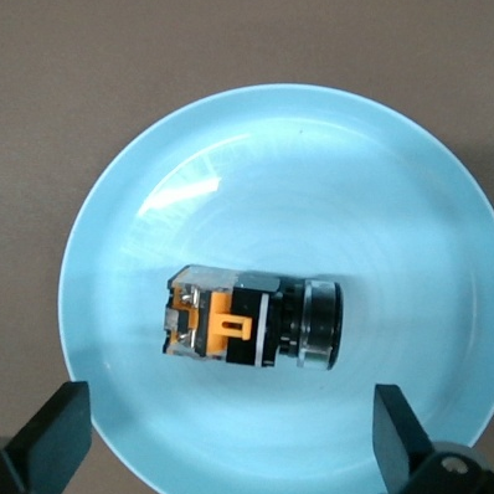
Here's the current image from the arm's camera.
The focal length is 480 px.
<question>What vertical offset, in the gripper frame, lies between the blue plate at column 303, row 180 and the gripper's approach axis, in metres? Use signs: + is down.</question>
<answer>-0.079</answer>
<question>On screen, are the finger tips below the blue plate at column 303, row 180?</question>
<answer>yes</answer>
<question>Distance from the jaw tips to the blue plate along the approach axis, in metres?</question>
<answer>0.043</answer>
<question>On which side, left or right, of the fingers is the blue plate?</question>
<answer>right</answer>
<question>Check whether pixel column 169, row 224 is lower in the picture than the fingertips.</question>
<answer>no</answer>
